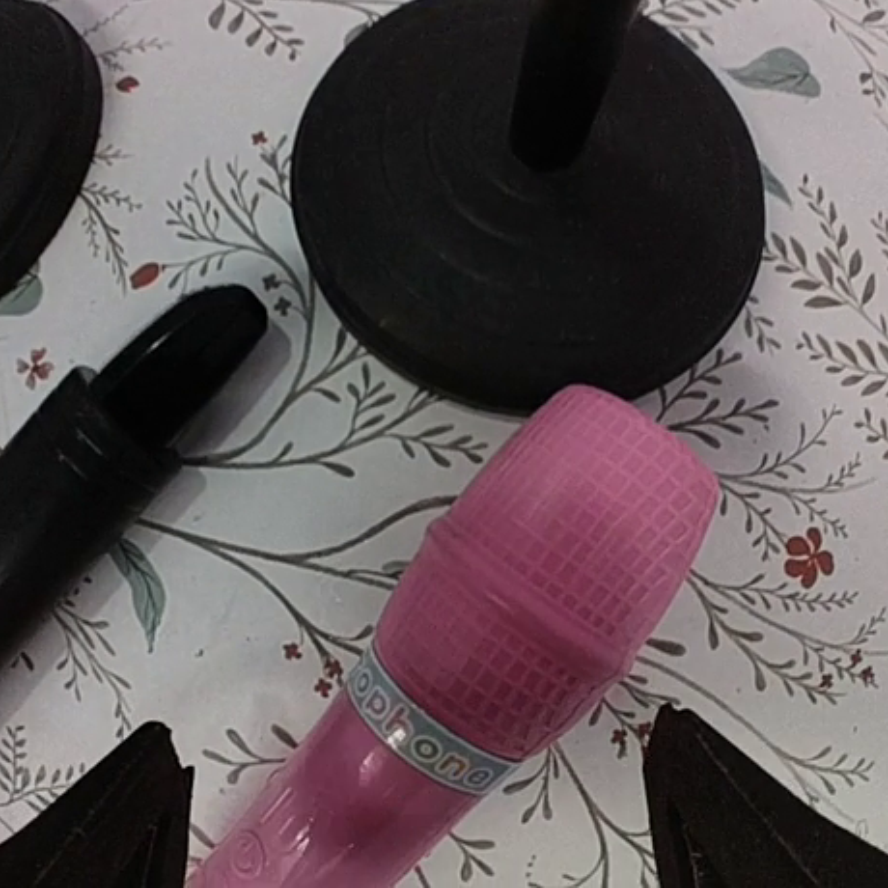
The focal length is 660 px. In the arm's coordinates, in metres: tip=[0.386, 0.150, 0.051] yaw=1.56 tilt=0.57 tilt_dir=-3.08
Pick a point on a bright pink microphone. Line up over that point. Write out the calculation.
Bright pink microphone: pixel (527, 603)
Where the gripper would land: (417, 745)
Error right in the picture ≈ 0.018 m
Error up in the picture ≈ 0.024 m
Picture right, in the arm's axes = (cos(yaw), sin(yaw)) = (cos(1.56), sin(1.56)) = (0.011, 1.000)
Picture up, in the arm's axes = (-sin(yaw), cos(yaw)) = (-1.000, 0.011)
Move = error right · picture right + error up · picture up = 0.018 · (0.011, 1.000) + 0.024 · (-1.000, 0.011) = (-0.024, 0.018) m
New position = tip + move = (0.386, 0.150) + (-0.024, 0.018) = (0.362, 0.168) m
Length of the move = √((-0.024)² + 0.018²) = 0.030 m
Already lined up (within 0.02 m)? 0.030 ≥ 0.02, so no
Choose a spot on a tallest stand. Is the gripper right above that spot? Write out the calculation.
Tallest stand: pixel (531, 203)
Where the gripper would land: (417, 745)
Error right in the picture ≈ 0.025 m
Error up in the picture ≈ 0.100 m
Picture right, in the arm's axes = (cos(yaw), sin(yaw)) = (cos(1.56), sin(1.56)) = (0.011, 1.000)
Picture up, in the arm's axes = (-sin(yaw), cos(yaw)) = (-1.000, 0.011)
Move = error right · picture right + error up · picture up = 0.025 · (0.011, 1.000) + 0.100 · (-1.000, 0.011) = (-0.100, 0.026) m
New position = tip + move = (0.386, 0.150) + (-0.100, 0.026) = (0.286, 0.176) m
Length of the move = √((-0.100)² + 0.026²) = 0.103 m
Lined up (within 0.02 m)? 0.103 ≥ 0.02, so no
